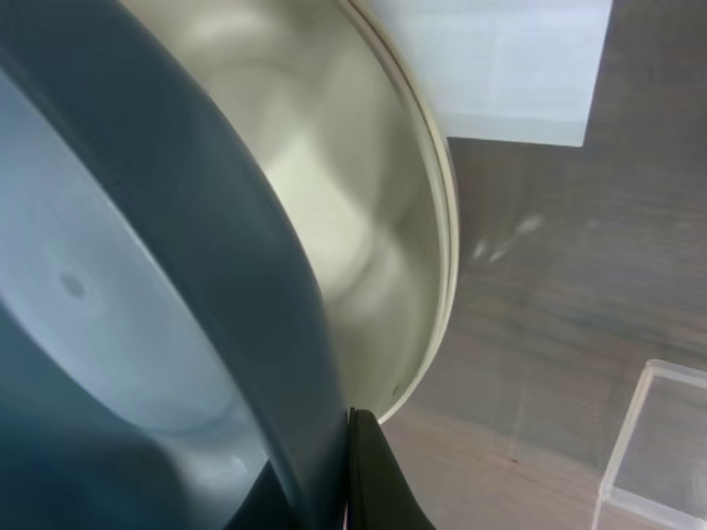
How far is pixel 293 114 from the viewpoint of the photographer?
20.4 centimetres

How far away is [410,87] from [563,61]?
0.174ft

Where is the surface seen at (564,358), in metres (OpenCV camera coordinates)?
(0.087, 0.039, 0.204)

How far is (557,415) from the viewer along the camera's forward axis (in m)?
0.215

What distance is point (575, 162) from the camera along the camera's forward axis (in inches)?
6.91

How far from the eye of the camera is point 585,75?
0.164 meters

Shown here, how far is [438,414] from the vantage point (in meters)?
0.244

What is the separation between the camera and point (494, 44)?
0.173 meters

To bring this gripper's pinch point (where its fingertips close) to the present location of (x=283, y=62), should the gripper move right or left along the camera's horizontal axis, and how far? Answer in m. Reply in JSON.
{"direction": "left", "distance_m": 0.022}

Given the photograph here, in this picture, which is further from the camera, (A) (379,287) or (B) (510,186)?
(A) (379,287)

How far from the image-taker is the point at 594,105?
167 mm

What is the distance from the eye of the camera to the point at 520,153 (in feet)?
0.598

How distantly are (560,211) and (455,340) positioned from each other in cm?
7.4

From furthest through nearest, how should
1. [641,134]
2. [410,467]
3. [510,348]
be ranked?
[410,467] → [510,348] → [641,134]

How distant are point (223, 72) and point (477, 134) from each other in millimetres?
113

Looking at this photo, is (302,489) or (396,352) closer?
(302,489)

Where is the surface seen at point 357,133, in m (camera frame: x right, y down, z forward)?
(0.001, -0.054, 0.197)

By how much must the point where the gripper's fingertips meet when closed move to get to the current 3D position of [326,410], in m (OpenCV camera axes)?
(0.002, -0.011, -0.017)

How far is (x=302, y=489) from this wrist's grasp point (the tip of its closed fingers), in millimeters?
28

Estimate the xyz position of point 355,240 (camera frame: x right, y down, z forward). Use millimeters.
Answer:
(1, -11, 214)

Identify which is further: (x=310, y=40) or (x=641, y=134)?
(x=310, y=40)

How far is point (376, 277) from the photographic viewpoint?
21.9cm

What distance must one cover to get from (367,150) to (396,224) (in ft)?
0.109

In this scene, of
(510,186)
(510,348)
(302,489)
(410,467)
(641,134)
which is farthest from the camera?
(410,467)

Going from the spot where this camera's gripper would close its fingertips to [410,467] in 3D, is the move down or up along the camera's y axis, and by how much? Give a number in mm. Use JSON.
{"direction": "down", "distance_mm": 77}

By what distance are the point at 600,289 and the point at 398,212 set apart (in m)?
0.083

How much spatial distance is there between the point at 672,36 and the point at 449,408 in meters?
0.173
